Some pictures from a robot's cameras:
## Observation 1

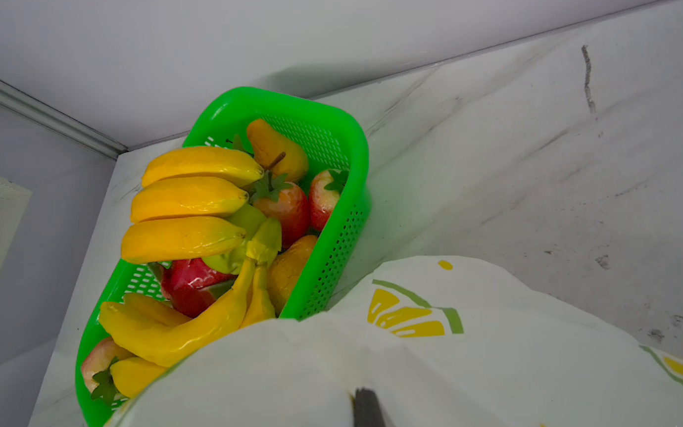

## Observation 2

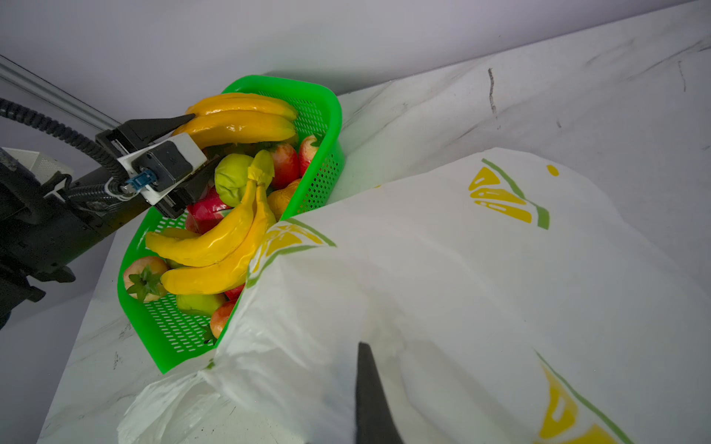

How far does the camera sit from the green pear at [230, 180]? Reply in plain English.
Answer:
301 millimetres or so.
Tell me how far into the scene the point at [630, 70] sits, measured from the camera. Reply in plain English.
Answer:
The depth is 277 millimetres.
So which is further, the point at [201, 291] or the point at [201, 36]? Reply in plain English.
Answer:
The point at [201, 36] is farther.
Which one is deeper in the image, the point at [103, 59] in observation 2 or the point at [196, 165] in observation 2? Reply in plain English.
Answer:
That would be the point at [103, 59] in observation 2.
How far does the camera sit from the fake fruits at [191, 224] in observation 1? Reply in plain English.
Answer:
It's about 277 millimetres away.
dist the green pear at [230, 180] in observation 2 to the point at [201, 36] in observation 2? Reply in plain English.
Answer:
About 267 millimetres, straight-line.
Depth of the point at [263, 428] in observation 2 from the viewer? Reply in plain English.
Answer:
About 315 millimetres.
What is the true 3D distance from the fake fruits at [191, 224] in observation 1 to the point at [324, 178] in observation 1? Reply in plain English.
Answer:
Looks like 131 millimetres.
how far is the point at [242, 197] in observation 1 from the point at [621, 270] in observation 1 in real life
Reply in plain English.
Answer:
My estimate is 302 millimetres.
